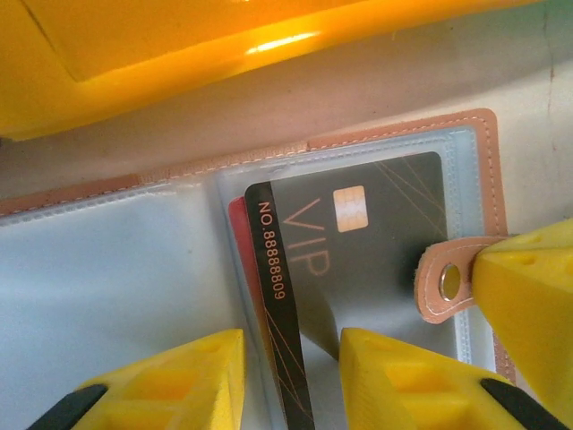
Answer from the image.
the red card near x=237, y=225–the dark VIP card near x=376, y=243 distance	3.9 centimetres.
range to pixel x=357, y=158	9.5 centimetres.
3D dist the yellow bin near x=180, y=54 to pixel x=267, y=200	4.2 centimetres.
